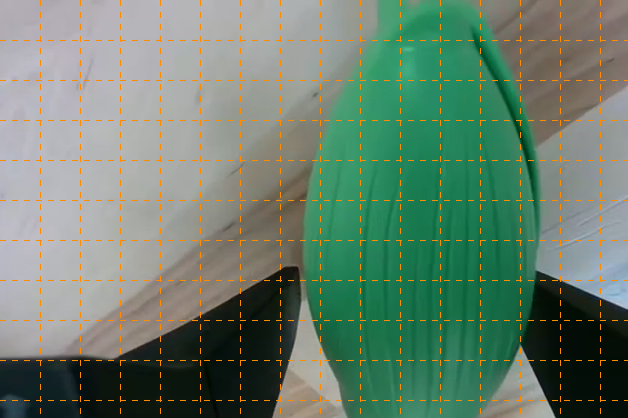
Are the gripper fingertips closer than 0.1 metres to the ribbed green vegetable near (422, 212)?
Yes.
